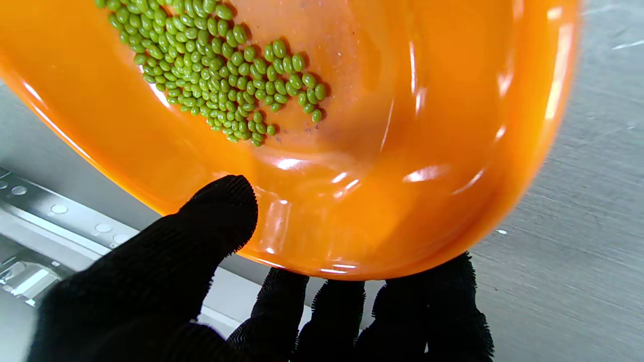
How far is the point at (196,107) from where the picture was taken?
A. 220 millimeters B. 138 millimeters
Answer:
B
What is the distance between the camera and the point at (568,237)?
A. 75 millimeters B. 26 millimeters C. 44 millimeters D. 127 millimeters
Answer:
D
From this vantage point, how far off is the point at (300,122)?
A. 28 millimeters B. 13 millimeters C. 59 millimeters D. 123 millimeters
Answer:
D
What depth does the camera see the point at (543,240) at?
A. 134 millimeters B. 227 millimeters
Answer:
A
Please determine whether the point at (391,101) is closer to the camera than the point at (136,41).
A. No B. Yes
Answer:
B
